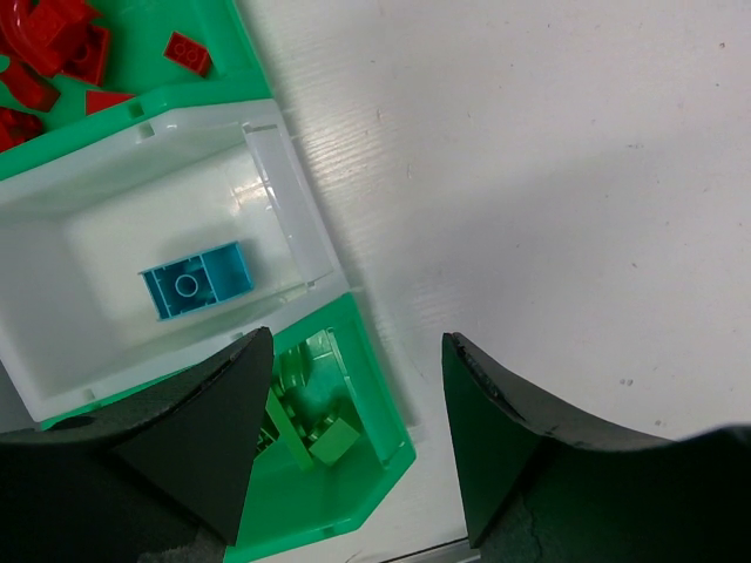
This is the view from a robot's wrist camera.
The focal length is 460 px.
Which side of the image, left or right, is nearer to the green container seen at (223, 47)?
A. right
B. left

B

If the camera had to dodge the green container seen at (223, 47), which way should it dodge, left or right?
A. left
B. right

B

